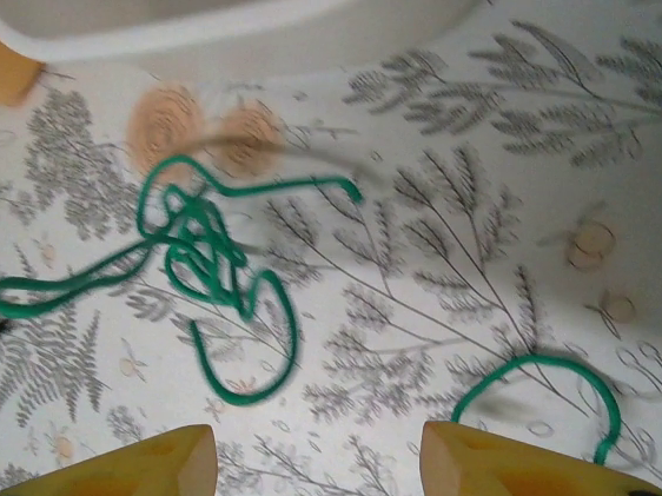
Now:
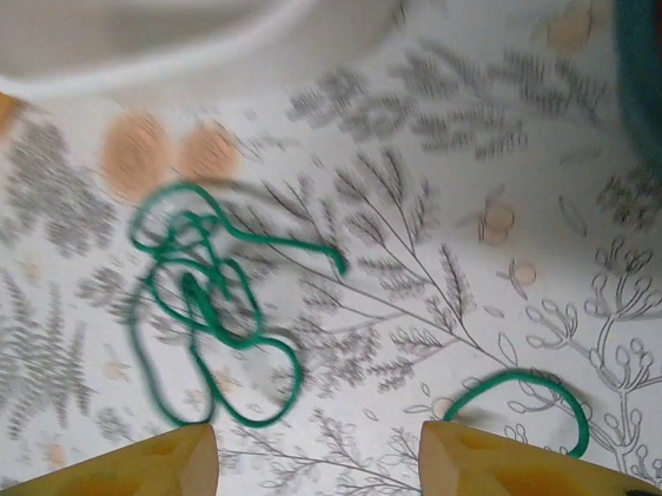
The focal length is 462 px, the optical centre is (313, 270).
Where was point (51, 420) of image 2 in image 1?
[60, 411]
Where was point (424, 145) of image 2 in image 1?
[508, 145]
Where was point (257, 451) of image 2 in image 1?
[281, 473]
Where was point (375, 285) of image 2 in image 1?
[432, 304]
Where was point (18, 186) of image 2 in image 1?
[36, 158]
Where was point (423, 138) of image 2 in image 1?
[507, 136]
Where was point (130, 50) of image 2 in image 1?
[166, 13]
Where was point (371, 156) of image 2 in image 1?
[441, 153]
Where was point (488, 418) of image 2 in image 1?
hidden
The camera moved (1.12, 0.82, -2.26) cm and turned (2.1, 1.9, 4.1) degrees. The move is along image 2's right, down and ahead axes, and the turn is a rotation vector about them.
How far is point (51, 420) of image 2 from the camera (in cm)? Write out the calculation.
Match in image 1: (60, 411)
Lens distortion: small
With the camera's turn undone = (60, 411) rotated by (-2.1, -1.9, -4.1) degrees = (48, 452)
Parallax in y = 452 - 420 = 32 px
Pixels from centre = 452 - 270 = 182 px
Depth = (focal length * move down - pixels from centre * move ahead) / parallax = (462 * 0.82 - 182 * (-2.26)) / 32 = (378.84 - (-411.32)) / 32 = 790.16 / 32 = 24.7 cm
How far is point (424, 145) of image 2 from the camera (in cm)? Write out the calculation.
Match in image 1: (508, 145)
Lens distortion: small
With the camera's turn undone = (508, 145) rotated by (-2.1, -1.9, -4.1) degrees = (480, 152)
Parallax in x = 480 - 424 = 56 px
Pixels from centre = 480 - 313 = 167 px
Depth = (focal length * move right - pixels from centre * move ahead) / parallax = (462 * 1.12 - 167 * (-2.26)) / 56 = (517.44 - (-377.42)) / 56 = 894.86 / 56 = 16.0 cm
